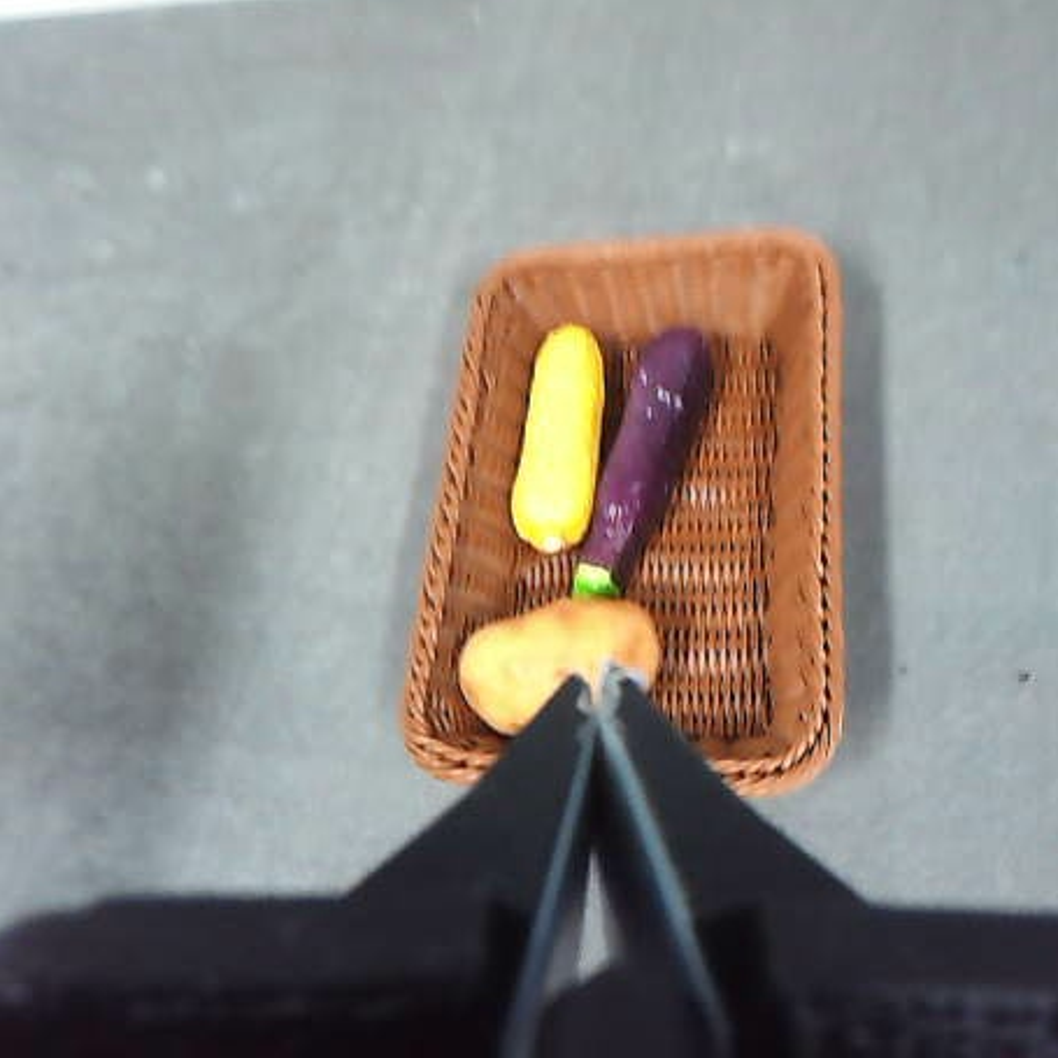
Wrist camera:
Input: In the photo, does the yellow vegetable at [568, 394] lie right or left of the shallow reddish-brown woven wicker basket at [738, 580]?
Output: left
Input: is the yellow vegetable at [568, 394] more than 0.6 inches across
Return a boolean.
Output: True
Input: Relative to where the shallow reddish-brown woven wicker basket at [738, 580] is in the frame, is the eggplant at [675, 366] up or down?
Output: up
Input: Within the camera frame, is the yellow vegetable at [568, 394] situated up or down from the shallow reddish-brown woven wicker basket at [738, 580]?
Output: up
